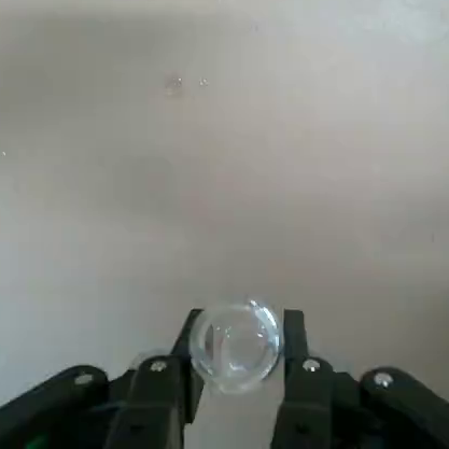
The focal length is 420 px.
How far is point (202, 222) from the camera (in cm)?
30.7
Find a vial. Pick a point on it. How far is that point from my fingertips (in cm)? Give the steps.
Where the fingertips would meet: pixel (247, 332), depth ≈ 15.6 cm
Vial: pixel (236, 340), depth ≈ 13.6 cm
Forward = object depth - fingertip depth = 13.6 - 15.6 = -2.0 cm
Right of the fingertips ≈ -0.3 cm
Down from the fingertips ≈ -0.4 cm
Straight-line distance = √(forward² + right² + down²) = √((-2.0)² + (-0.3)² + (-0.4)²) = 2.1 cm
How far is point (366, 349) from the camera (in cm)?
29.0
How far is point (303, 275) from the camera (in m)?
0.300
